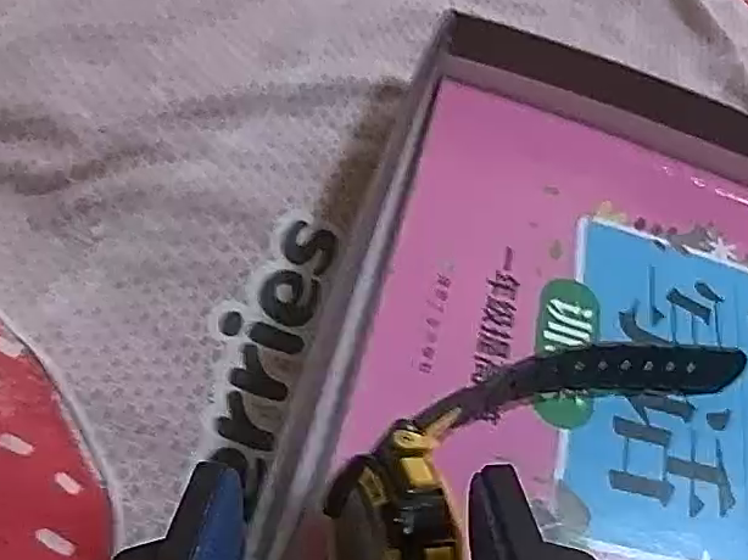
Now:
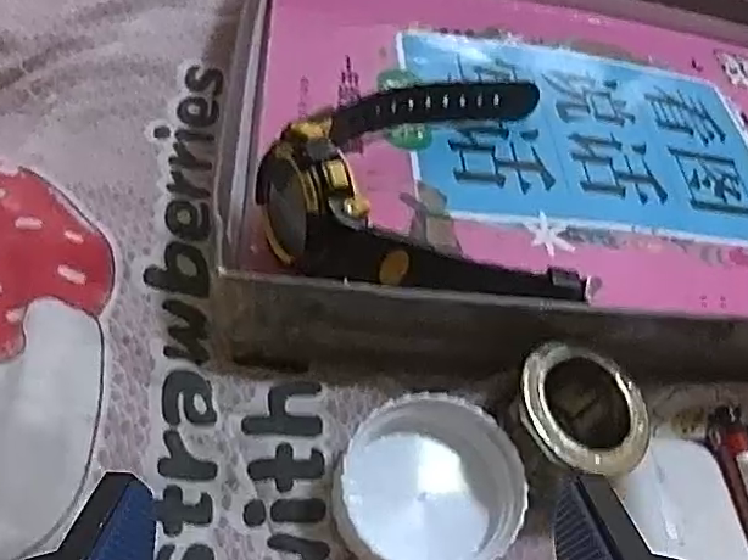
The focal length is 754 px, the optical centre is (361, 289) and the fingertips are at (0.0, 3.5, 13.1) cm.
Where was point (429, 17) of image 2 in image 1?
[624, 199]
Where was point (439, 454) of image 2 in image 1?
out of view
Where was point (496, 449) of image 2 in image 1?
out of view
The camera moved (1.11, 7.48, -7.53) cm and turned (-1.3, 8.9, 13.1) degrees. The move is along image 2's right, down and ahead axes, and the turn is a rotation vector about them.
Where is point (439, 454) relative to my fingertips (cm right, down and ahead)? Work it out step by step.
Match in image 1: out of view, so can't triangulate
Depth ≈ 20.3 cm
Right of the camera = (x - centre x) · depth / focal length = (439 - 361) · 20.3 / 754 = 2.1 cm
Down from the camera = (y - centre y) · depth / focal length = (454 - 289) · 20.3 / 754 = 4.4 cm
Offset = (right, down, depth) - fingertips = (2.1, 4.4, 20.3) - (0.0, 3.5, 13.1) = (2.1, 0.9, 7.2) cm
Is that point where the fingertips would close? no
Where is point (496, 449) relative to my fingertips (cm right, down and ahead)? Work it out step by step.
Match in image 1: out of view, so can't triangulate
Depth ≈ 20.0 cm
Right of the camera ≈ 3.7 cm
Down from the camera ≈ 4.4 cm
Offset = (right, down, depth) - fingertips = (3.7, 4.4, 20.0) - (0.0, 3.5, 13.1) = (3.7, 0.9, 6.9) cm
Is that point where the fingertips would close? no
